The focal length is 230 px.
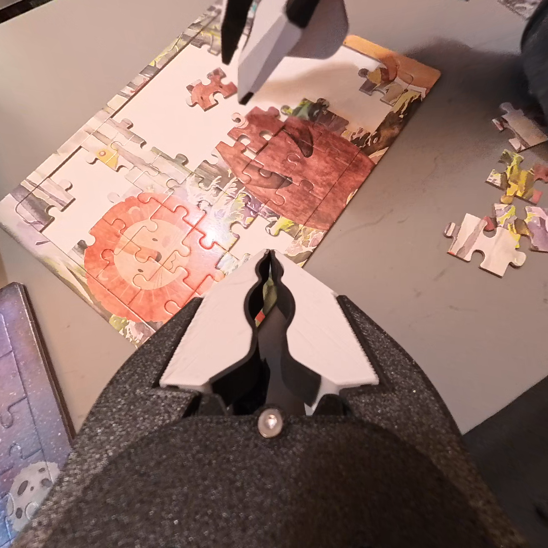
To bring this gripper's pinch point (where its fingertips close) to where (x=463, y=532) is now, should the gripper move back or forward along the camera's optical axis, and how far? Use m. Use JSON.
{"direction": "back", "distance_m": 0.115}

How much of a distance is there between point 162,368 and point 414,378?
72 mm

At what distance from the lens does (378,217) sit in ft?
0.521

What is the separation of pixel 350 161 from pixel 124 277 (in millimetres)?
181

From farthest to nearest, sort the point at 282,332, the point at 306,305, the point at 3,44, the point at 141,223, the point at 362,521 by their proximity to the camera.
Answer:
the point at 3,44
the point at 141,223
the point at 282,332
the point at 306,305
the point at 362,521

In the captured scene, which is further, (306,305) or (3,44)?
(3,44)

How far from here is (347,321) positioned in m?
0.084

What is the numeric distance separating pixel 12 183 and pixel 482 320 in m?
0.349

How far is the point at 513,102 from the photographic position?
17.5 cm

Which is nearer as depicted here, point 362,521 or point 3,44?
point 362,521

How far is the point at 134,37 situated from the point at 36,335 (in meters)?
0.269

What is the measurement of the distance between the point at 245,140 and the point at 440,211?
5.95 inches

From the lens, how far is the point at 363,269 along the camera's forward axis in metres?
0.150

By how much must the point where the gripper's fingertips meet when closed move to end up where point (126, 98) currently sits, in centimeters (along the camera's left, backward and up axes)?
(12.6, -4.4, 13.6)

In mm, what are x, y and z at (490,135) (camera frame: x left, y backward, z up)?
(-159, -169, 102)

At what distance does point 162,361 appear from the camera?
6.9 cm

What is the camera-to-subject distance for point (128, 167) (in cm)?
17.9

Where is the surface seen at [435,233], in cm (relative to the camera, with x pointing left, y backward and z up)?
(-10.8, -15.4, 2.7)

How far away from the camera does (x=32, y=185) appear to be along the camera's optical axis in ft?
0.589

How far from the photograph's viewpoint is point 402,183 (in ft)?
0.538

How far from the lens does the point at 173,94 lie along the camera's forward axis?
0.642 ft

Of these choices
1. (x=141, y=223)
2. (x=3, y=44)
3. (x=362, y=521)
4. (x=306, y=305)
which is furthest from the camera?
(x=3, y=44)

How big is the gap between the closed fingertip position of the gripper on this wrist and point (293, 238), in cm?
1.8

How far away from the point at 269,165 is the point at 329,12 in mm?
87

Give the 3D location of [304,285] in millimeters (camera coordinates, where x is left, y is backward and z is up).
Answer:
(-13, -102, -5)

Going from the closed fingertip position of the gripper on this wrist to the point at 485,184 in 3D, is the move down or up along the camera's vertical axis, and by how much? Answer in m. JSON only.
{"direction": "up", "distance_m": 0.048}

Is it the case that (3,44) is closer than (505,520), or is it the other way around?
(505,520)
